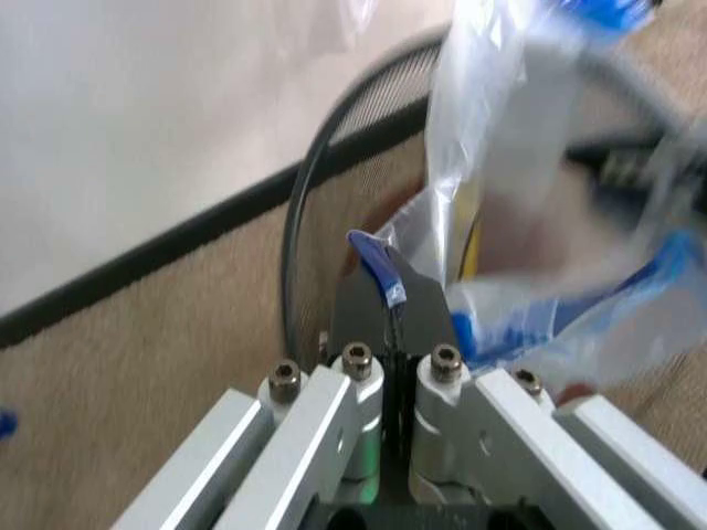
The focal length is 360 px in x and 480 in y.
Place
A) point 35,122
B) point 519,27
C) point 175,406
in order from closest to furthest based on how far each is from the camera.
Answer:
point 519,27 < point 35,122 < point 175,406

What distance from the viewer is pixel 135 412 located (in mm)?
502

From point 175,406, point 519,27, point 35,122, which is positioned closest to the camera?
point 519,27

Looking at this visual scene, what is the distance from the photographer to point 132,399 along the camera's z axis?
51.0 centimetres

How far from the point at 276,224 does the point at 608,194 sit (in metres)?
0.45

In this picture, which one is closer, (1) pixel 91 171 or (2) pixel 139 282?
(1) pixel 91 171

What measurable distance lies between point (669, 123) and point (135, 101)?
0.47 meters

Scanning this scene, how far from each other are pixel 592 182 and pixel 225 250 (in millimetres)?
495

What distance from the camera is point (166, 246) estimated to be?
21.83 inches

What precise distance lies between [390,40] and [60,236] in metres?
0.48

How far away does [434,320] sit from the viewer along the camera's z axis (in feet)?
0.34

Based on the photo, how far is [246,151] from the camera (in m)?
0.50

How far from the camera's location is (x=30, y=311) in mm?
537

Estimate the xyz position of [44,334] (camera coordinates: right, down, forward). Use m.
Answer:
(-0.483, 0.077, 0.566)

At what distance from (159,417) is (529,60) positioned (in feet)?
1.73

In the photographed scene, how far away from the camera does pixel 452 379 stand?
0.287 ft

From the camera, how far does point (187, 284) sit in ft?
1.84

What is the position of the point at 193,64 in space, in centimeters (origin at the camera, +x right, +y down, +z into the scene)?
(-17.4, -17.2, 40.0)

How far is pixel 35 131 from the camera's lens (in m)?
0.38

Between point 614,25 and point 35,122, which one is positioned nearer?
point 614,25

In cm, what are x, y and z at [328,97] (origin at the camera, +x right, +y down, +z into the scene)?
(-2.9, -17.6, 49.2)

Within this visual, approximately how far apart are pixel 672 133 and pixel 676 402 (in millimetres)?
330
